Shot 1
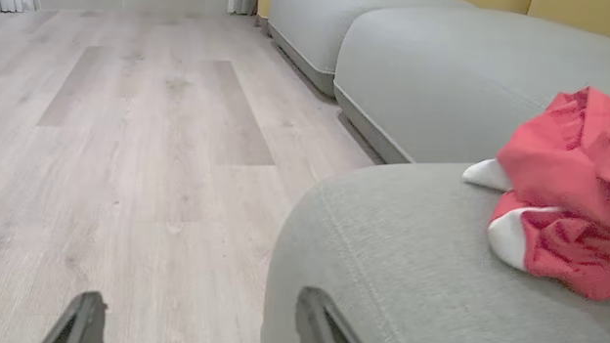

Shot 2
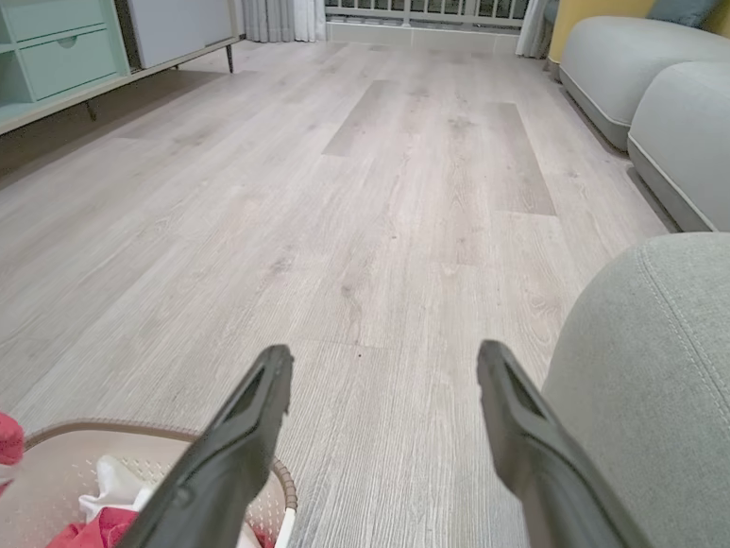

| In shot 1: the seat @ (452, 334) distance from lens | 323 millimetres |
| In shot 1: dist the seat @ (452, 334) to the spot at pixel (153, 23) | 3394 millimetres |
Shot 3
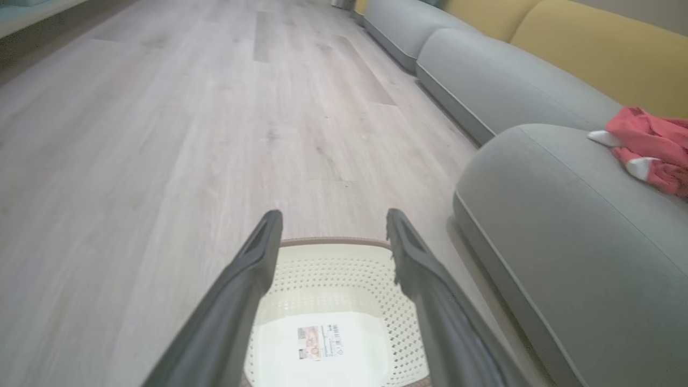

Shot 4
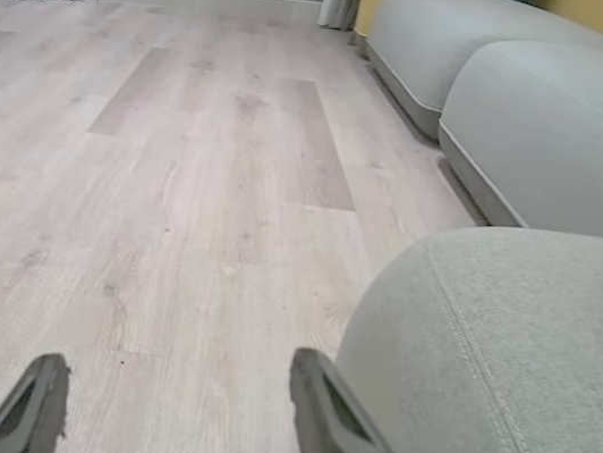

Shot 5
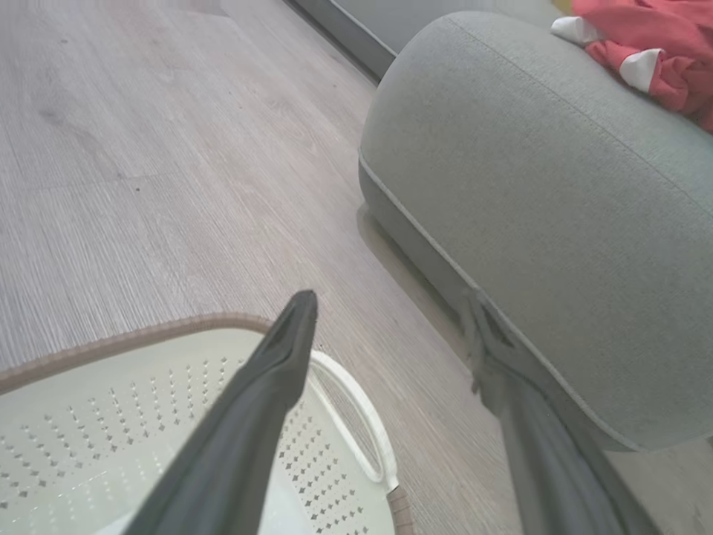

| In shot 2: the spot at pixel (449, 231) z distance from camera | 1203 millimetres |
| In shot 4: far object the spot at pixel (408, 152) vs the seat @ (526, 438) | the spot at pixel (408, 152) |
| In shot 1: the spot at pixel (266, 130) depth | 1661 millimetres |
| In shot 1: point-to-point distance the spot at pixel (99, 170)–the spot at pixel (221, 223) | 430 millimetres |
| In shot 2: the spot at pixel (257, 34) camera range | 3572 millimetres |
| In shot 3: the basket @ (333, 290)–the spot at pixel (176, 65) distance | 1229 millimetres |
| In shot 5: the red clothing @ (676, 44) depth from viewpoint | 329 millimetres |
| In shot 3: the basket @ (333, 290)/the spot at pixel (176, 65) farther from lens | the spot at pixel (176, 65) |
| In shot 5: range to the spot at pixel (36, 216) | 458 millimetres |
